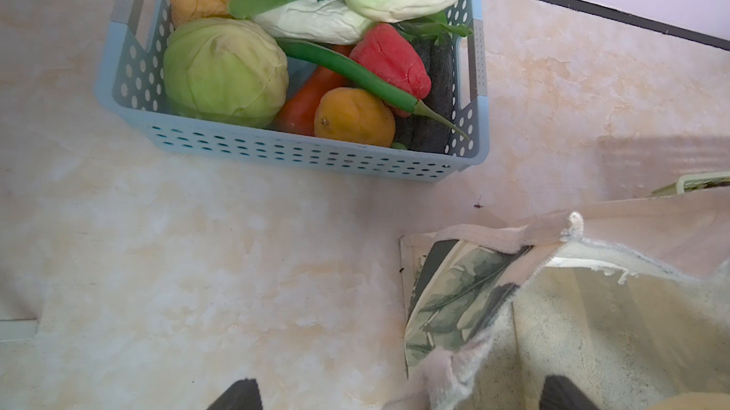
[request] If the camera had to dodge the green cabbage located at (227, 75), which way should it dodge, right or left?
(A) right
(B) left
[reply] A
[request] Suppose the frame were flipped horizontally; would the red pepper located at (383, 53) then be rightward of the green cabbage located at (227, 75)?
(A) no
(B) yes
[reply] A
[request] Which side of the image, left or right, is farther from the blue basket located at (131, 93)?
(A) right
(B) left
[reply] A
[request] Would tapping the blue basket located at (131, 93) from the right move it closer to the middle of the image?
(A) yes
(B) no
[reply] B
